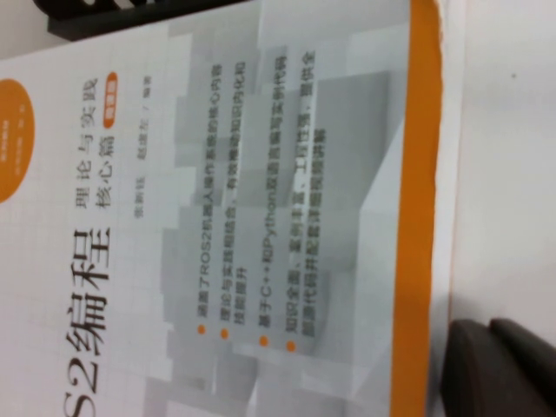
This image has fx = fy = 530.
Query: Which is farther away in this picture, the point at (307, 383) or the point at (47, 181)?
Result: point at (47, 181)
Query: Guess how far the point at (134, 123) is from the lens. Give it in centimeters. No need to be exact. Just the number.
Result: 17
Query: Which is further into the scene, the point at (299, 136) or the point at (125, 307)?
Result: point at (125, 307)
